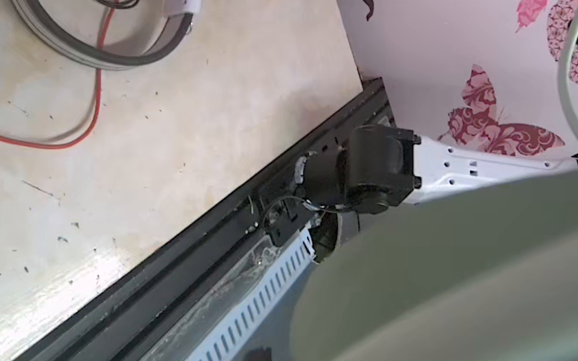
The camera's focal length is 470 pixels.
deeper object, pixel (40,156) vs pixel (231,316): pixel (231,316)
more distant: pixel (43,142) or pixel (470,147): pixel (470,147)
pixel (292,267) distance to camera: 58.2cm
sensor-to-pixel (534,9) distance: 67.6cm
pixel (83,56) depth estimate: 36.4cm
